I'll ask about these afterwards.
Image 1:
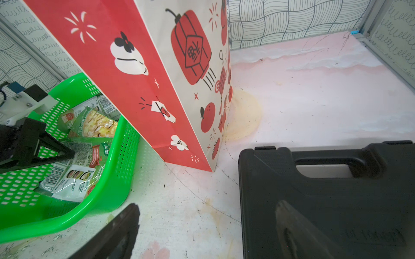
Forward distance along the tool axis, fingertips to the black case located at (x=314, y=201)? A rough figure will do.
4 cm
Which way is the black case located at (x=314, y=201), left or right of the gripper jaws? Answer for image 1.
Right
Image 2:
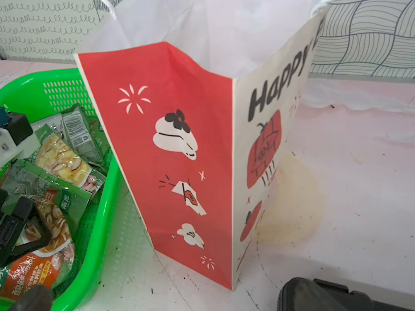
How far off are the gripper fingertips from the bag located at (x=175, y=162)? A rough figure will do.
12 cm
